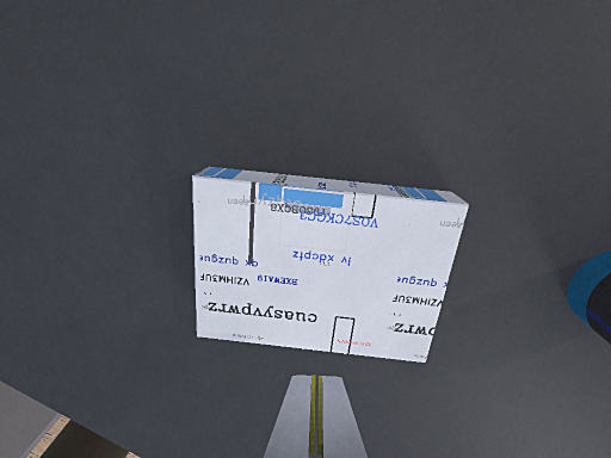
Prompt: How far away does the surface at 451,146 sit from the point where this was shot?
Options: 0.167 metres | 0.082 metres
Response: 0.167 metres

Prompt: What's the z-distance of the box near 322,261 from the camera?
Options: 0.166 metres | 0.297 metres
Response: 0.166 metres

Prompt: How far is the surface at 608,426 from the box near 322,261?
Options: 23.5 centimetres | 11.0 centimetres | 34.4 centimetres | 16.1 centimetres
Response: 23.5 centimetres

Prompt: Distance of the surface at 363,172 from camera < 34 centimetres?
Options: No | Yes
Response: Yes

